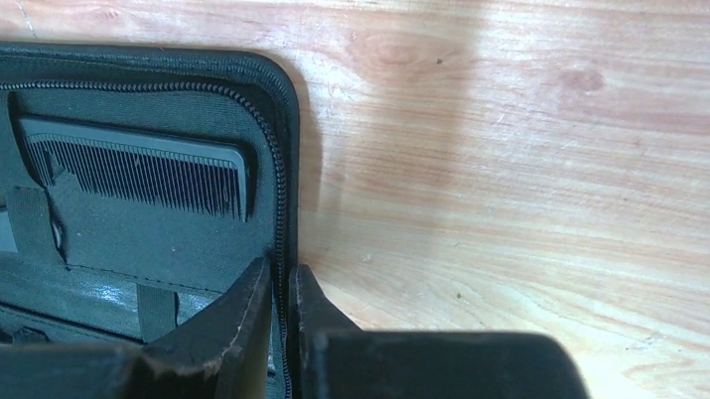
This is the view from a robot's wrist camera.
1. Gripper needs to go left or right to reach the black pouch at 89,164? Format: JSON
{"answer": "left"}
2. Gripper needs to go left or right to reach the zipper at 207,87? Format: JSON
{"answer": "left"}
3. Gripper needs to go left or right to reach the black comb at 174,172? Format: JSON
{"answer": "left"}
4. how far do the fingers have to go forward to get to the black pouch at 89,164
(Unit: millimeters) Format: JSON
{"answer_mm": 28}
